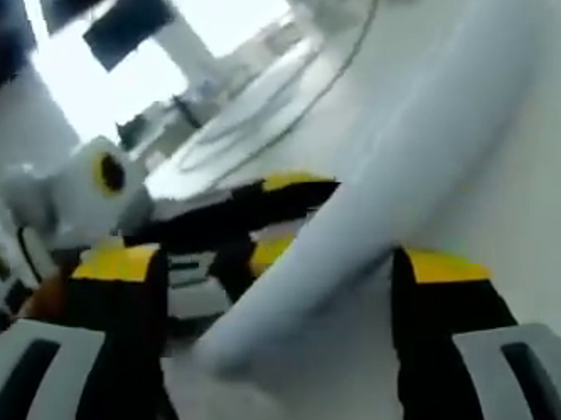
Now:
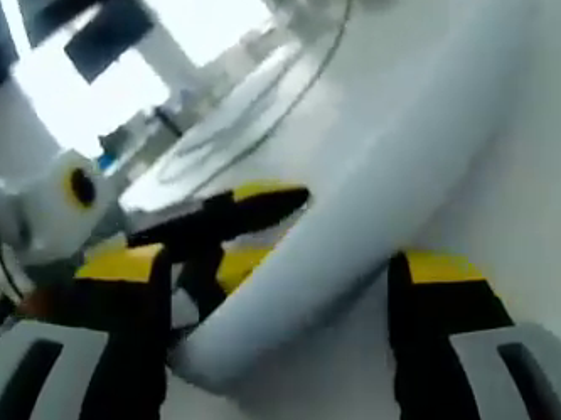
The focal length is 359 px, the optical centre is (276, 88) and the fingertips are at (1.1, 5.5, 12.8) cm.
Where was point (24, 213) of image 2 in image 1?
[51, 196]
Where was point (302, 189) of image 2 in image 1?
[333, 181]
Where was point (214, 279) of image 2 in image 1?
[247, 265]
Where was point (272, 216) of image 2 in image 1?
[300, 205]
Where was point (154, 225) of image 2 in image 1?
[180, 214]
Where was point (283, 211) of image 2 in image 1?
[311, 202]
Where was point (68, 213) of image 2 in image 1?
[96, 198]
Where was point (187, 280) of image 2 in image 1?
[218, 269]
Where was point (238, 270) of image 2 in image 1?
[265, 260]
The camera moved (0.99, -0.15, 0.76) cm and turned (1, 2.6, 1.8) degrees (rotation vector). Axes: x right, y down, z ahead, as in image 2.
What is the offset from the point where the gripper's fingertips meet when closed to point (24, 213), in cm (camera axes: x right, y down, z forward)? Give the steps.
Same point in image 1: (51, 196)
Lens distortion: too large to triangulate
Estimated depth ≈ 15.5 cm
Right of the camera ≈ -14.1 cm
Down from the camera ≈ 7.0 cm
From the fingertips = (right, down, depth) − fingertips = (-14.1, 7.0, 15.5) − (1.1, 5.5, 12.8) = (-15.2, 1.5, 2.7) cm
Between the fingers? no
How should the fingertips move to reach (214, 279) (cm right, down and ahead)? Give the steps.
Same point in image 1: (247, 265)
Lens distortion: too large to triangulate
Estimated depth ≈ 15.3 cm
Right of the camera ≈ -2.9 cm
Down from the camera ≈ 9.1 cm
From the fingertips = (right, down, depth) − fingertips = (-2.9, 9.1, 15.3) − (1.1, 5.5, 12.8) = (-4.0, 3.6, 2.5) cm
Between the fingers? no
